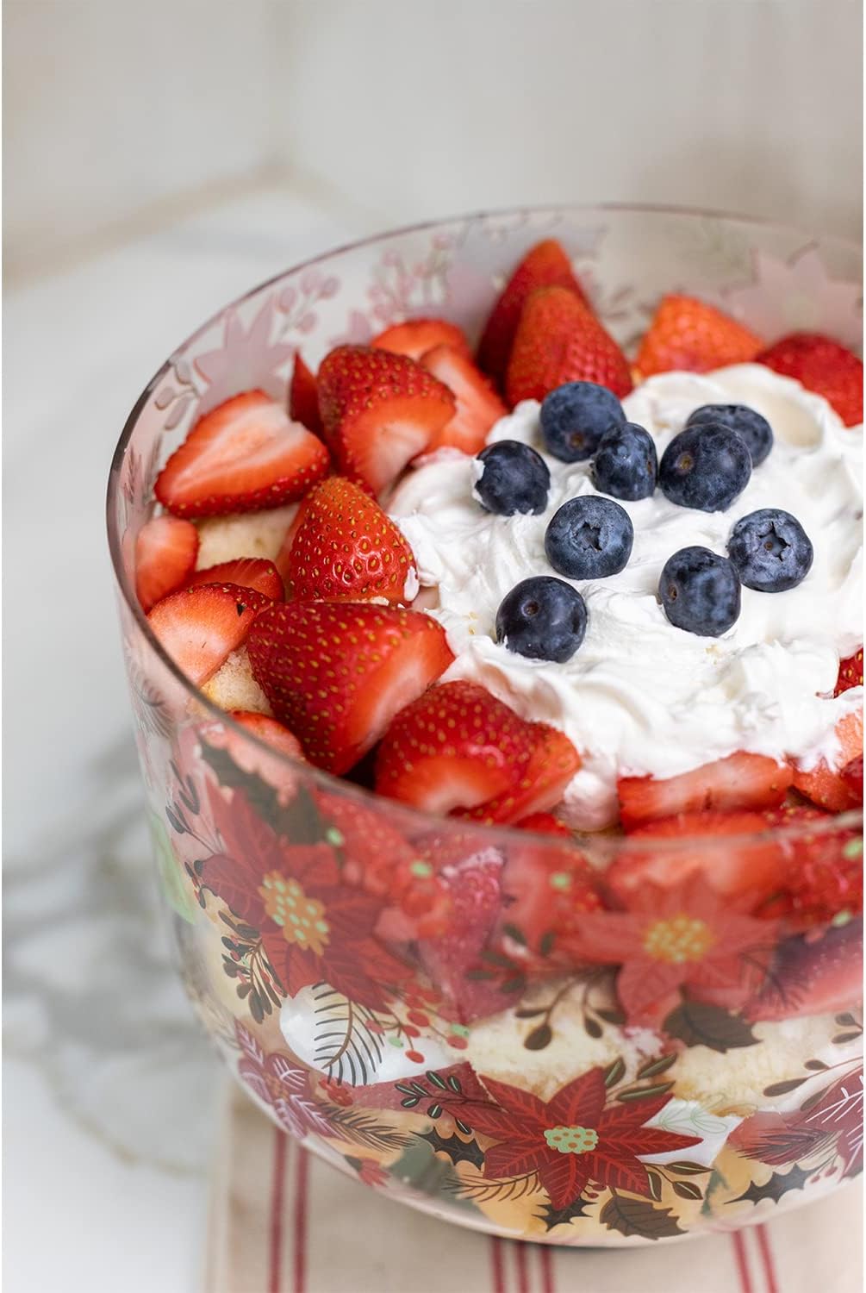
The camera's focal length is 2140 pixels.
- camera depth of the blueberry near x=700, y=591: 17.5 inches.
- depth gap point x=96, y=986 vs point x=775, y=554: 3.3 inches.
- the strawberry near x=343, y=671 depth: 16.8 inches.
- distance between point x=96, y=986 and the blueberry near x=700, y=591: 7.8 inches.
